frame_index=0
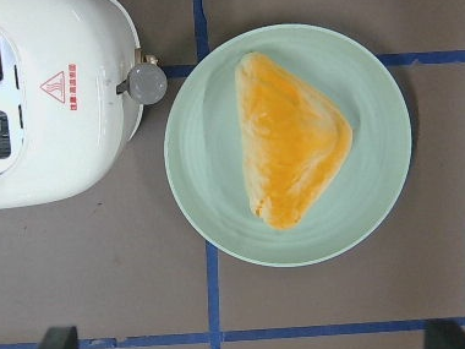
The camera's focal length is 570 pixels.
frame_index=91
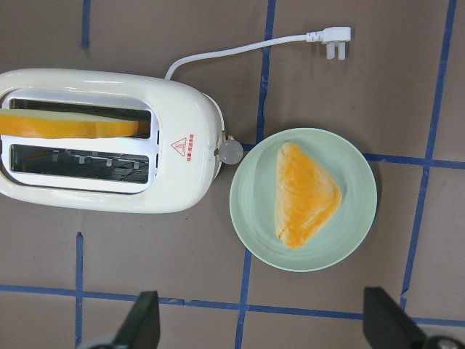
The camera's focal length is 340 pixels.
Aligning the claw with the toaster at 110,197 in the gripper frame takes 13.0 cm left and 2.2 cm up.
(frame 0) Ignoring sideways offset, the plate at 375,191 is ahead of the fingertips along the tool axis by 31.6 cm.
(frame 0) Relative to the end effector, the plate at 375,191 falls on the right.
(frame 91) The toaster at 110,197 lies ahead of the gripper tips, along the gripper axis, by 16.1 cm.
